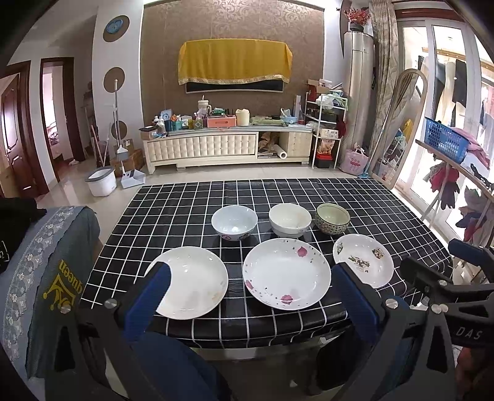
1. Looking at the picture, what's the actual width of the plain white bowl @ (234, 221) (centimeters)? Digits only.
11.4
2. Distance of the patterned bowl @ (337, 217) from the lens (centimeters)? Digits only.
53.7
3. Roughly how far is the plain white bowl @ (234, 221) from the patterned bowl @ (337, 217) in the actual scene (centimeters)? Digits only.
31.0
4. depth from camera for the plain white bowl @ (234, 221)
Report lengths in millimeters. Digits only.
511
